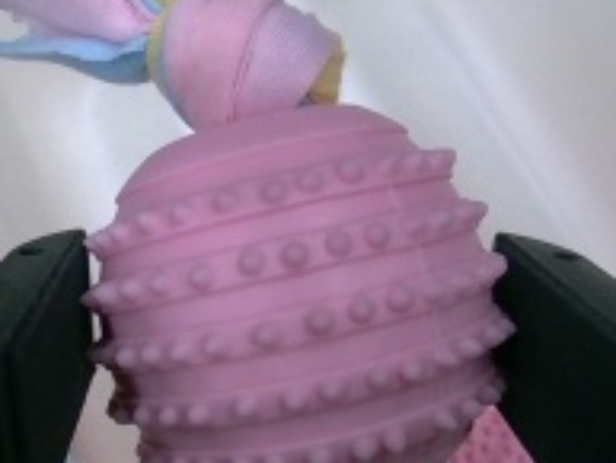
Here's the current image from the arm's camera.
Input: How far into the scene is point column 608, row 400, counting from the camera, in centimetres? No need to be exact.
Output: approximately 8 cm
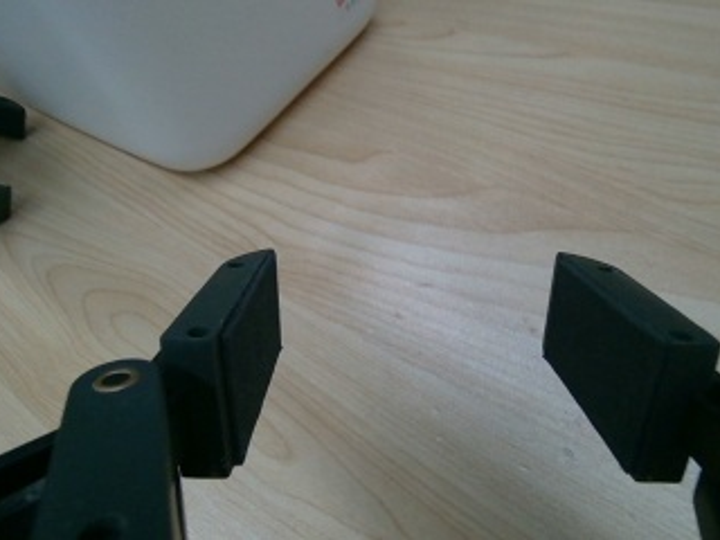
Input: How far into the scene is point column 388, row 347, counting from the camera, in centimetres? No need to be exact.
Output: approximately 17 cm
